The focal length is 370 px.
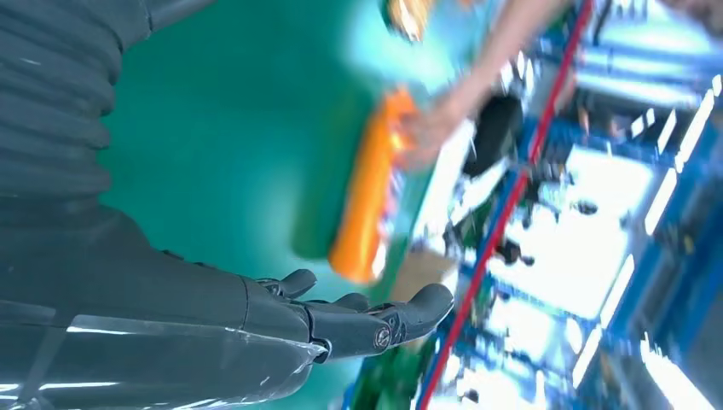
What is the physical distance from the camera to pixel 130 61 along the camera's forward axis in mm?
223

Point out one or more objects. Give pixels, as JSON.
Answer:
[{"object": "orange bottle", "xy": [367, 196]}]

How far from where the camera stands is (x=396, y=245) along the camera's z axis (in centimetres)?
84.0
